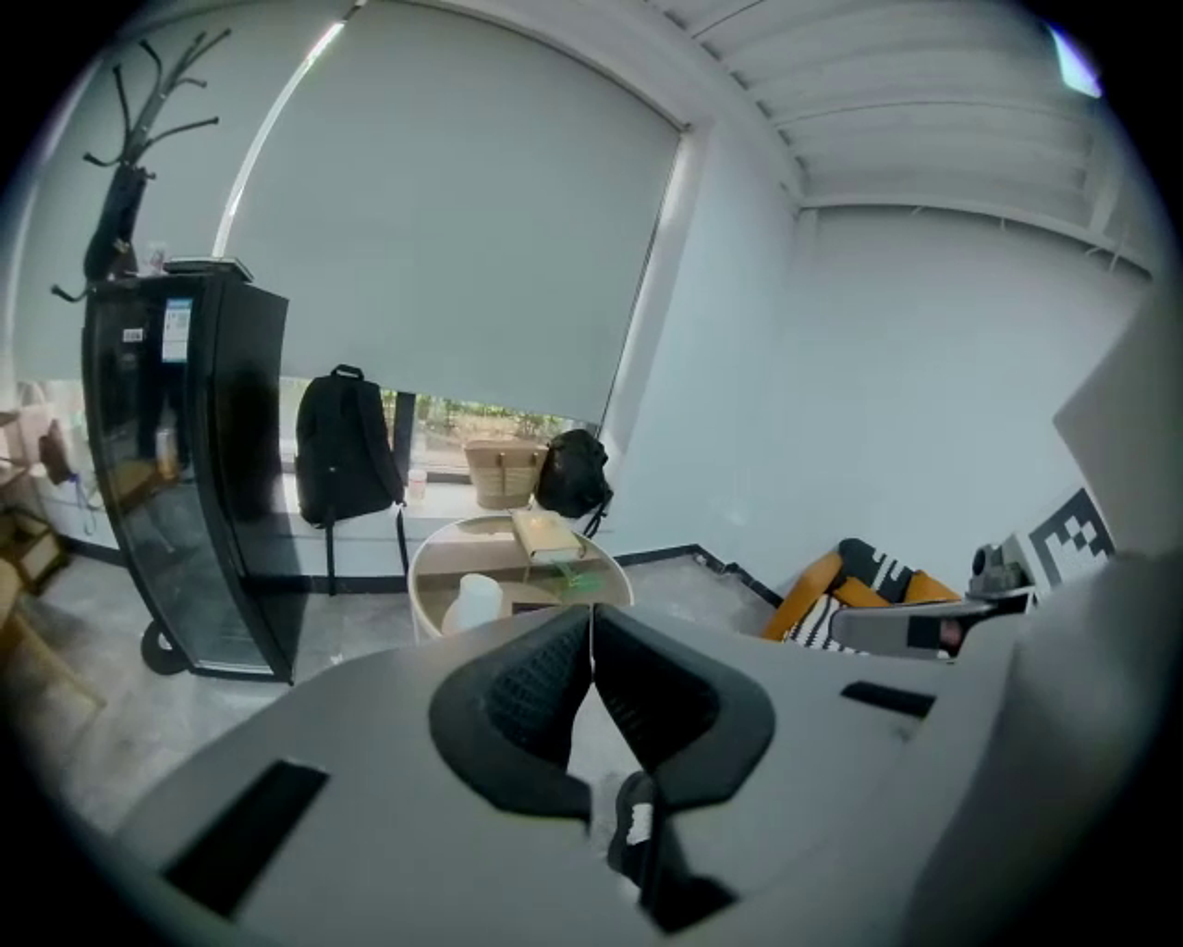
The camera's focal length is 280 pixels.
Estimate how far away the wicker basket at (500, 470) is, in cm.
121.5
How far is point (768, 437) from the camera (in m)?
1.82
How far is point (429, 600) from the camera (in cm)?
58.3
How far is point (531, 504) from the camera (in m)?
1.29
